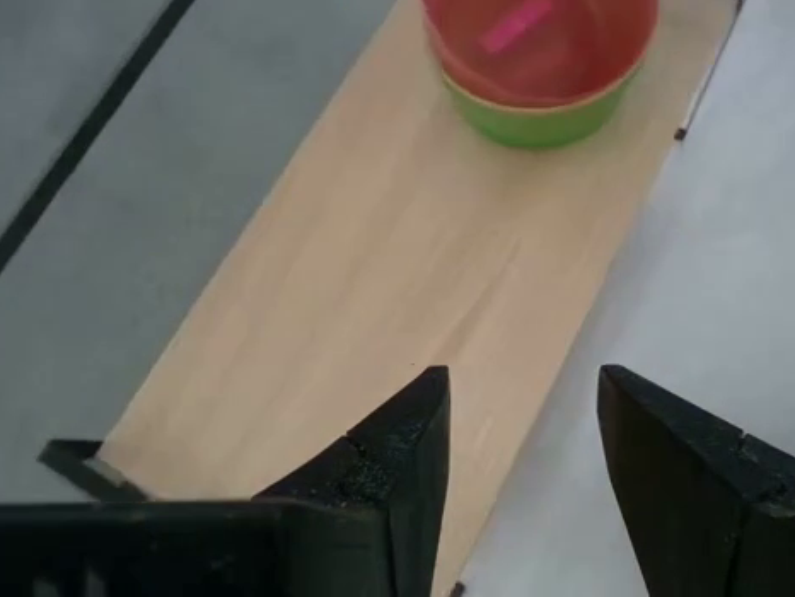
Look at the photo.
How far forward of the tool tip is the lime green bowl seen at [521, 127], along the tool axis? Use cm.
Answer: 20 centimetres
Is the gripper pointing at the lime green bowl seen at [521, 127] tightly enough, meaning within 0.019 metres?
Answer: No
